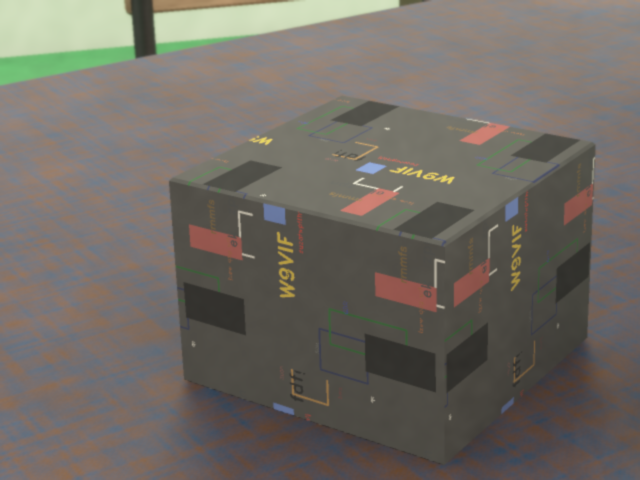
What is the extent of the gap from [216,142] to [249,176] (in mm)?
210

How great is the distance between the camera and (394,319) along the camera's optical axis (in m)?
0.373

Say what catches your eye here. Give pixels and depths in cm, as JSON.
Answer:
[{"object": "box", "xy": [385, 269], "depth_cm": 36.9}]

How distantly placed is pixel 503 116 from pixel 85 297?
0.222m

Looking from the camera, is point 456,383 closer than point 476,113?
Yes

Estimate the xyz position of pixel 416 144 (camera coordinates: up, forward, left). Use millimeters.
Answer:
(26, 419, -27)

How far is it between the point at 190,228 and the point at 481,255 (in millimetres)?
81

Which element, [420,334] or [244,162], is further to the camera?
[244,162]

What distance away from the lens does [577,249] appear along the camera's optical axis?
0.422 metres

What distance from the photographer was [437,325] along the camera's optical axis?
0.366 metres

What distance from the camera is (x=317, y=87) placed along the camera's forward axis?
0.671 m

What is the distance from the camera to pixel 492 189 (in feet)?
1.269

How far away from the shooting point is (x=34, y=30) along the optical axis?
3732 millimetres

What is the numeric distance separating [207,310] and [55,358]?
2.29 inches

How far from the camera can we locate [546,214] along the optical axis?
400mm

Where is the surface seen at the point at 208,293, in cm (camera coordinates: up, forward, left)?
(-1.4, 40.8, 3.0)

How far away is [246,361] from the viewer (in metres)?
0.409

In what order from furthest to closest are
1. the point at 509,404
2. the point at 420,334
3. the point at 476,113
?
the point at 476,113
the point at 509,404
the point at 420,334
